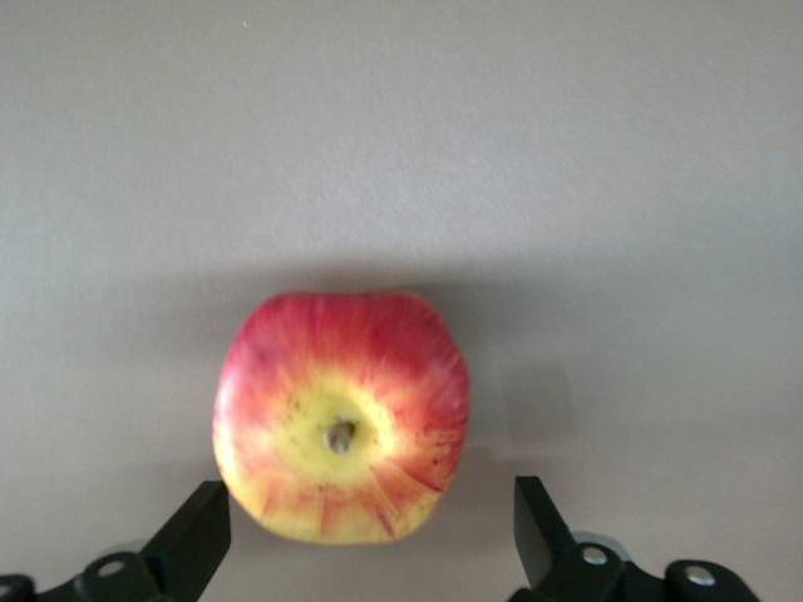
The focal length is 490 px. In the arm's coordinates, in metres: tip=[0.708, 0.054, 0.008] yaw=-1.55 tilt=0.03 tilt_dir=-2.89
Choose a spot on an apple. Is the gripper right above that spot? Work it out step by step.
Apple: pixel (341, 419)
Where the gripper would land: (376, 476)
Error right in the picture ≈ -0.004 m
Error up in the picture ≈ 0.041 m
Picture right, in the arm's axes = (cos(yaw), sin(yaw)) = (cos(-1.55), sin(-1.55)) = (0.021, -1.000)
Picture up, in the arm's axes = (-sin(yaw), cos(yaw)) = (1.000, 0.021)
Move = error right × picture right + error up × picture up = -0.004 × (0.021, -1.000) + 0.041 × (1.000, 0.021) = (0.041, 0.005) m
Goal = tip + move = (0.708, 0.054) + (0.041, 0.005) = (0.749, 0.059) m
Length of the move = √(0.041² + 0.005²) = 0.041 m
Lined up (within 0.02 m)? 0.041 ≥ 0.02, so no
